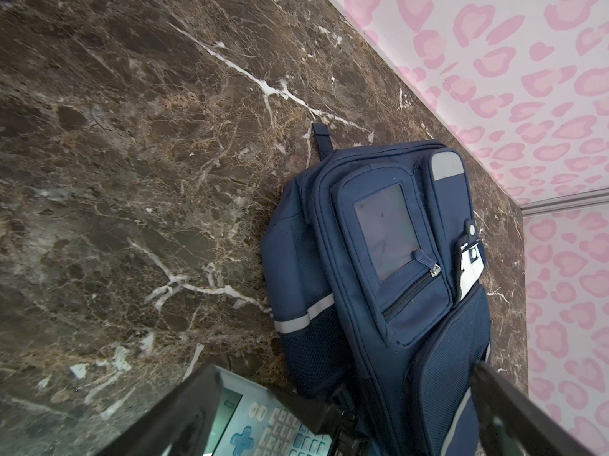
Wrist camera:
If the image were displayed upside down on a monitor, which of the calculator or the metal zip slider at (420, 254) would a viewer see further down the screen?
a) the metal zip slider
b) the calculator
a
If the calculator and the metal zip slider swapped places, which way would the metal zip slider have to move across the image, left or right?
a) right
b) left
b
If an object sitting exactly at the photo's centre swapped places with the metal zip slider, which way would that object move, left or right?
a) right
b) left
a
